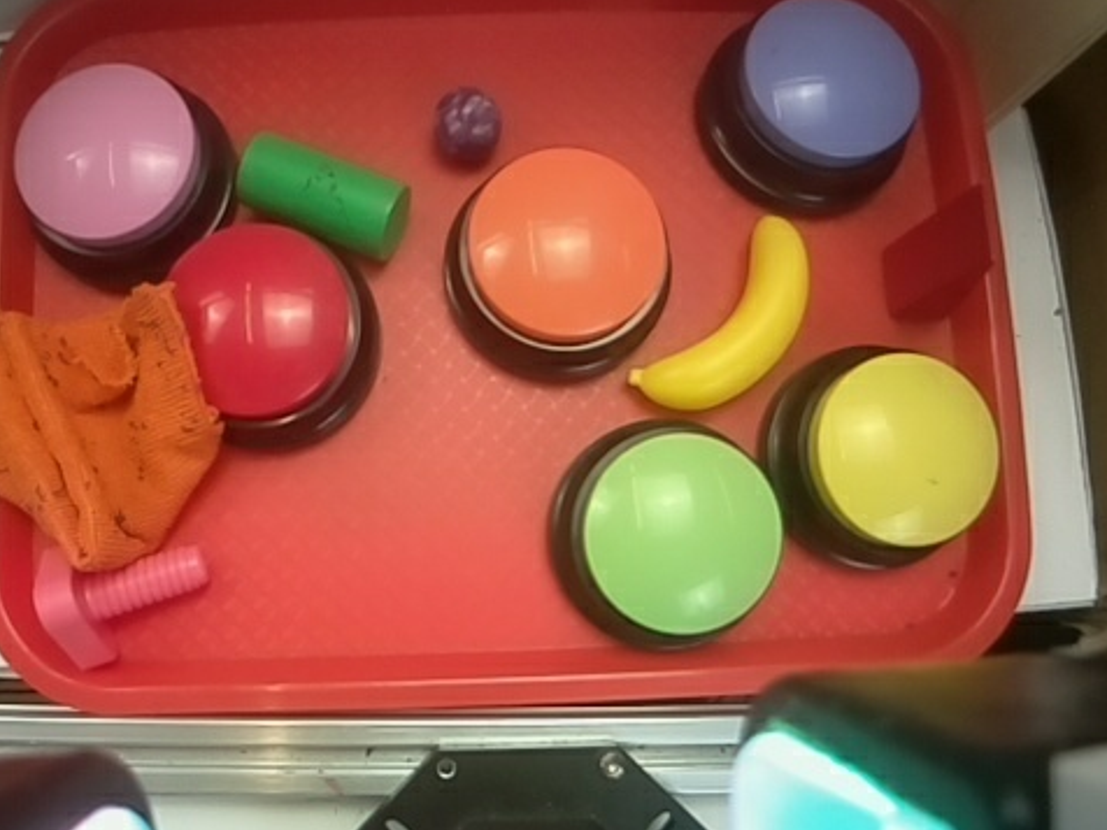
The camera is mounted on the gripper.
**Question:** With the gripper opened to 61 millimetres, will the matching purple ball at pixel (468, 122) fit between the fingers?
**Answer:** yes

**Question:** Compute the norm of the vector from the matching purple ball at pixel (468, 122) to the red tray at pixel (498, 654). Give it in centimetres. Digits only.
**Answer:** 20.3

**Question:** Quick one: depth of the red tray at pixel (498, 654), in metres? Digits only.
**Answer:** 0.296

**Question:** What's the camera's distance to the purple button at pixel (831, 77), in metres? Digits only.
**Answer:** 0.280

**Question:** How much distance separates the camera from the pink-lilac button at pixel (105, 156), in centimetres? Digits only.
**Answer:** 27.6

